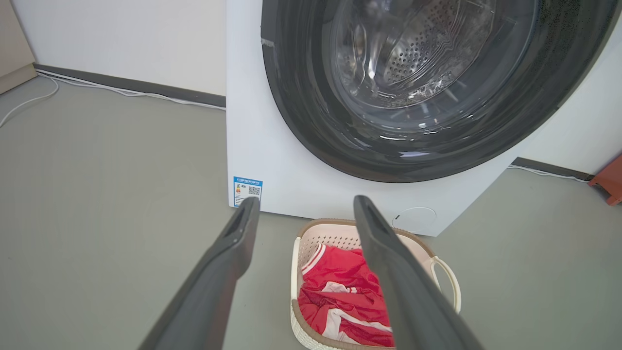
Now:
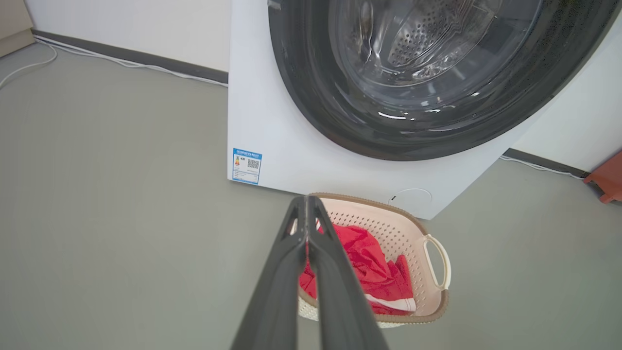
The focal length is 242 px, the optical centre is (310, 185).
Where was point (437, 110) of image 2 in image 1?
[435, 131]
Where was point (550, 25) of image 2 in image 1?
[545, 42]
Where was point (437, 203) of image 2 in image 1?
[442, 221]
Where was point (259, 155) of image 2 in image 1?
[260, 182]
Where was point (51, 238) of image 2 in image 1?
[50, 277]
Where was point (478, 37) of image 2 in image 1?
[472, 57]
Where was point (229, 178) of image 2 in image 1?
[230, 205]
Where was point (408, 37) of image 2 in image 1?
[402, 55]
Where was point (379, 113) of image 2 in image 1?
[377, 135]
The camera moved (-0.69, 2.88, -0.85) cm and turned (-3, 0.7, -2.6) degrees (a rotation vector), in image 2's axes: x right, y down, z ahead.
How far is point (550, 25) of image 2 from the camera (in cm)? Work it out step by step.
In image 1: (545, 42)
Lens distortion: too large to triangulate
Depth by eye ≈ 35.7 cm
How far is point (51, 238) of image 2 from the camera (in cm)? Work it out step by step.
In image 1: (50, 277)
Lens distortion: too large to triangulate
Depth by eye ≈ 48.3 cm
